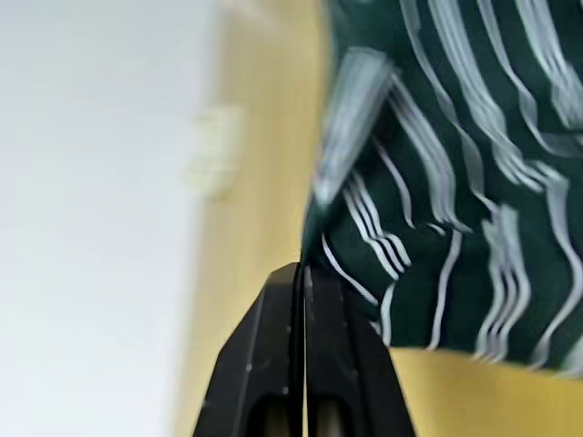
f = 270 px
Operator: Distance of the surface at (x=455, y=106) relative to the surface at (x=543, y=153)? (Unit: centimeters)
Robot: Roughly 6.5 cm in a straight line.
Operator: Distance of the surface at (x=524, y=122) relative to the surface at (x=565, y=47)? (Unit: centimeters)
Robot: Roughly 4.7 cm in a straight line.
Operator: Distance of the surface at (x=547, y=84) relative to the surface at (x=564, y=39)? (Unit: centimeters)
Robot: Roughly 2.7 cm in a straight line.
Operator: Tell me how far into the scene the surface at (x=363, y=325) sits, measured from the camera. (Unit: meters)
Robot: Somewhere near 0.066 m.
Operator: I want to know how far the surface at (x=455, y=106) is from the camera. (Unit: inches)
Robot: It's about 7.7 in away.
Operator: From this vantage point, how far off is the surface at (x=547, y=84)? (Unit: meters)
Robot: 0.174 m from the camera.
